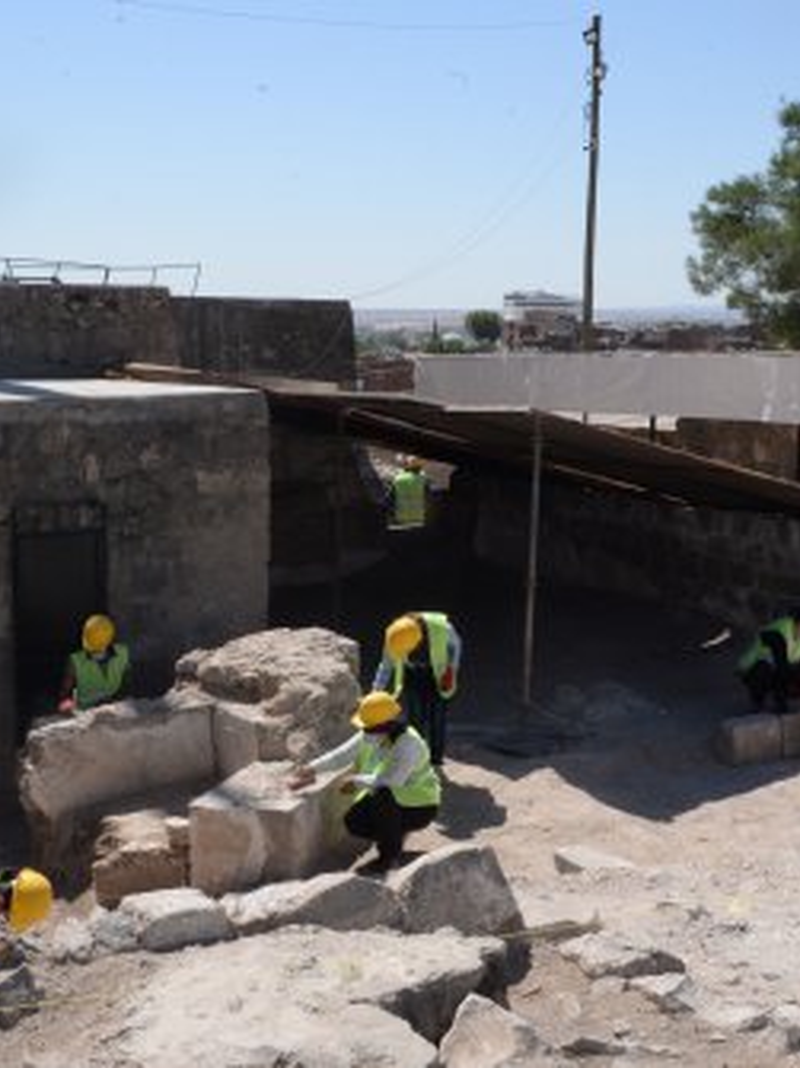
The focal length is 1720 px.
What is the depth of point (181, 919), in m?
5.416
